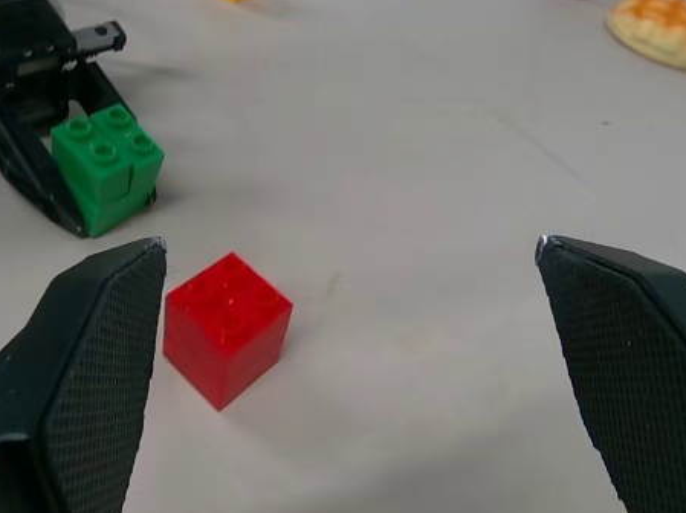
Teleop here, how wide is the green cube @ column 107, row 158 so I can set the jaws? 3.9 centimeters
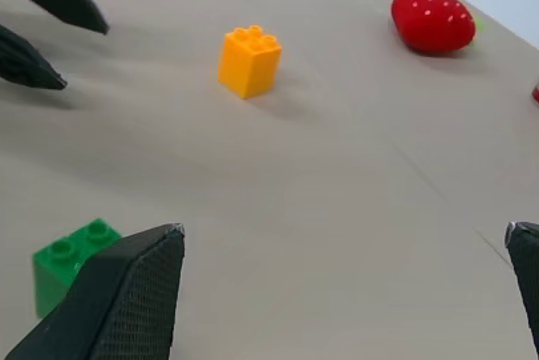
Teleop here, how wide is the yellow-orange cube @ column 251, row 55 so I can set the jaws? 4.0 centimeters
